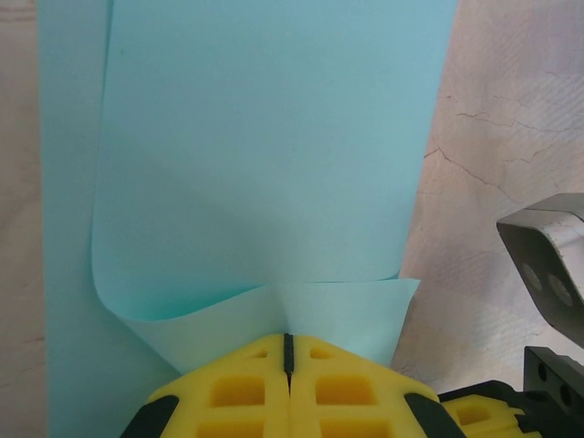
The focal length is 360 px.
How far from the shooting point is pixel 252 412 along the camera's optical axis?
0.191 ft

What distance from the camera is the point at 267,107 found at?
0.077 metres

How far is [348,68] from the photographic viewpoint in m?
0.089

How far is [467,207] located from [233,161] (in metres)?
0.112

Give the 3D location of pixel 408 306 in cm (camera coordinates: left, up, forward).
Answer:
(-4.5, -3.2, 13.2)

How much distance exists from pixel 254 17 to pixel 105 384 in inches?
3.03

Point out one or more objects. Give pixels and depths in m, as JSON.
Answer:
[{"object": "paper", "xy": [275, 137], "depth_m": 0.080}]

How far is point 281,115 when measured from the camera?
0.080 meters

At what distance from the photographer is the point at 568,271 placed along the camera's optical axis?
0.315ft

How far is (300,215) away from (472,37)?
92 mm

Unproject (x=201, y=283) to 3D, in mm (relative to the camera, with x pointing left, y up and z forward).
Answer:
(18, -13, 75)

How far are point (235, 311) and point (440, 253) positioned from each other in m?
0.092

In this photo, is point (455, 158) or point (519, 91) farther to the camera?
point (519, 91)

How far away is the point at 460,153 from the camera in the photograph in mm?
133

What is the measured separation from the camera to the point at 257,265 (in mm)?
84

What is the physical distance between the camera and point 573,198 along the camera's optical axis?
0.110 meters

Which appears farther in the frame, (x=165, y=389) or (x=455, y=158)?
(x=455, y=158)

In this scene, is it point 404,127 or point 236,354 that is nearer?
point 236,354
